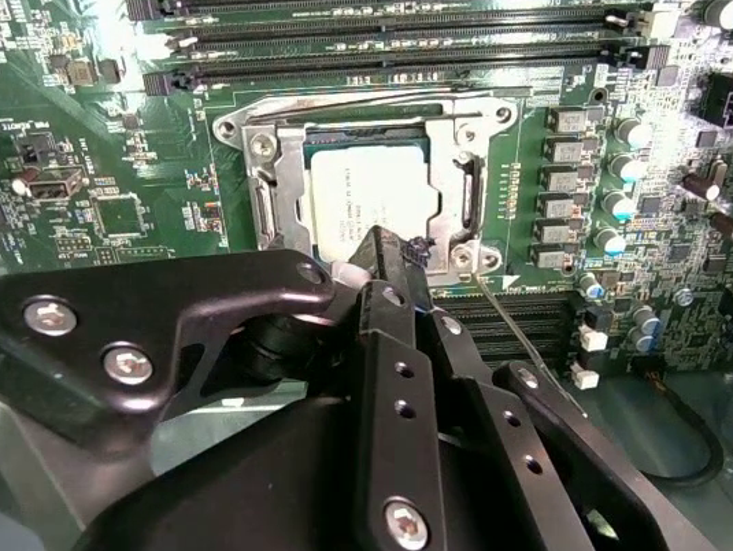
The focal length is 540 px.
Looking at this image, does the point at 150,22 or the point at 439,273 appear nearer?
the point at 150,22

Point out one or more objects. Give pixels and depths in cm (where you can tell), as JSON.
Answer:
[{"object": "thin wire lever", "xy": [511, 324]}, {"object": "green board", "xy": [77, 117], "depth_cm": 18.1}, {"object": "cover", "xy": [271, 192], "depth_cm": 19.1}, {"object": "cpu", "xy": [347, 198], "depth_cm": 19.1}]

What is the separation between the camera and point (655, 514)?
0.090m

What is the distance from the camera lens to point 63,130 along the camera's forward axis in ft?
0.601

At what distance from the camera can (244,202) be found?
0.199 meters

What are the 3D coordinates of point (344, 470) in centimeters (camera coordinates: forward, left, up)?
(7.1, 0.3, -2.6)

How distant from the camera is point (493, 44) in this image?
0.175 meters

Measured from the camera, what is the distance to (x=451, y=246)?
0.675 ft

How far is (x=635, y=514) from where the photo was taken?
0.091 m

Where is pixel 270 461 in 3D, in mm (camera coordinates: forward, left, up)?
(70, 13, -24)

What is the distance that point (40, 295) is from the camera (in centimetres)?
7.1

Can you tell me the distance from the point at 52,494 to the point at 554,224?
0.596ft

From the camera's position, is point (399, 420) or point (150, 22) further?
point (150, 22)

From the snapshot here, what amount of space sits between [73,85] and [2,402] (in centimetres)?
14.6

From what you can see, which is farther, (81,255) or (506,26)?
(81,255)

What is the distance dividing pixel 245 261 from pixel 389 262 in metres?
0.049

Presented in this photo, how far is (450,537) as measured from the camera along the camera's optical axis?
71 millimetres

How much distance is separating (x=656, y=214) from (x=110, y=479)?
207 millimetres
